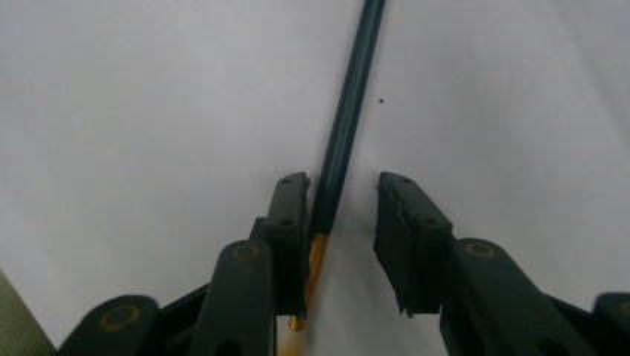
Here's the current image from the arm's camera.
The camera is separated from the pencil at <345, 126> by 10.4 centimeters.
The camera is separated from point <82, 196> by 11.6 centimeters.
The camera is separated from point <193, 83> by 10.9 centimeters.
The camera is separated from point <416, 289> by 7.3 centimeters.
